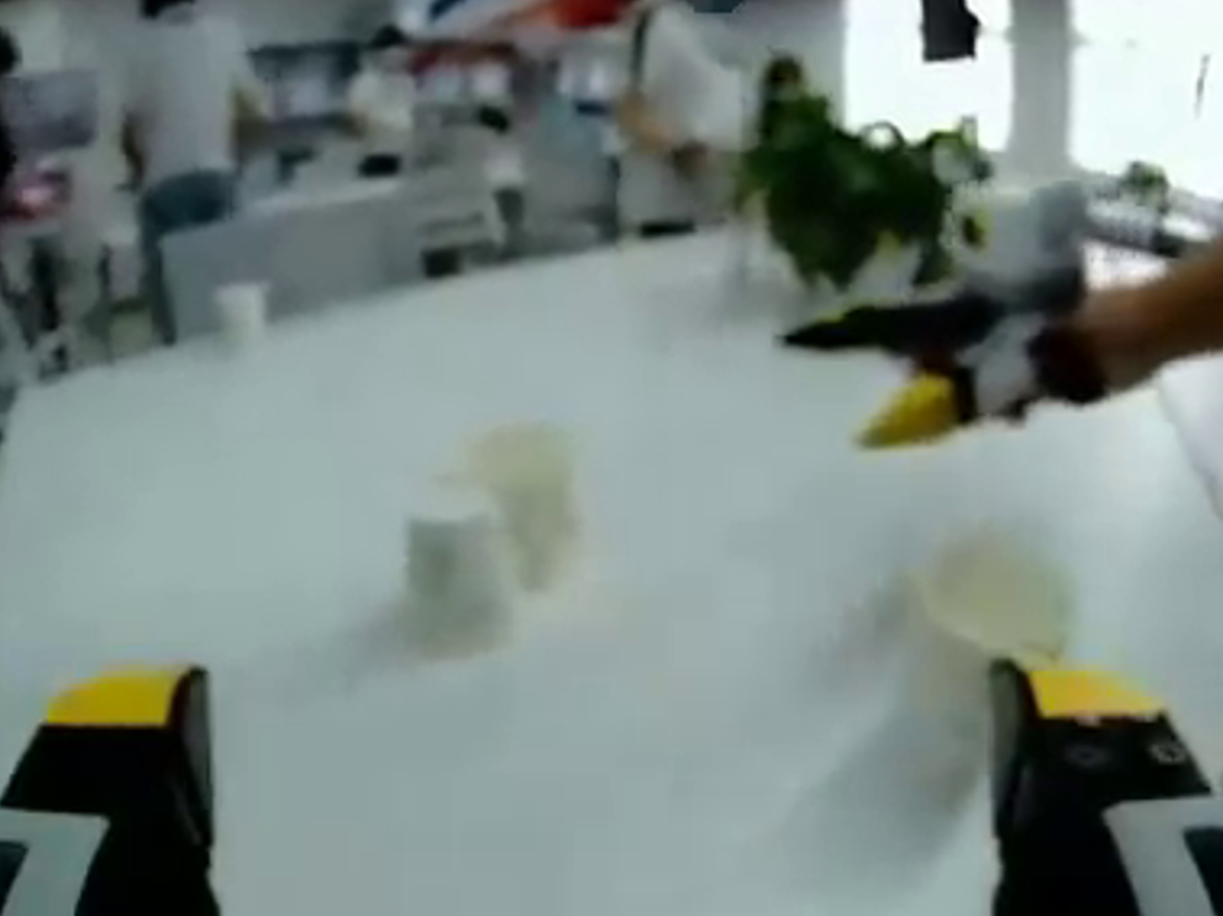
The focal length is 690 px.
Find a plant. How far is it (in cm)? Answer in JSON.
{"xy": [847, 198], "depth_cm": 78.7}
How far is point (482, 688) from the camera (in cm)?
33.8
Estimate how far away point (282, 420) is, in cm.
67.2
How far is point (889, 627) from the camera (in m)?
0.361
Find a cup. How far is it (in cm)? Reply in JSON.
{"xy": [459, 562], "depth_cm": 34.9}
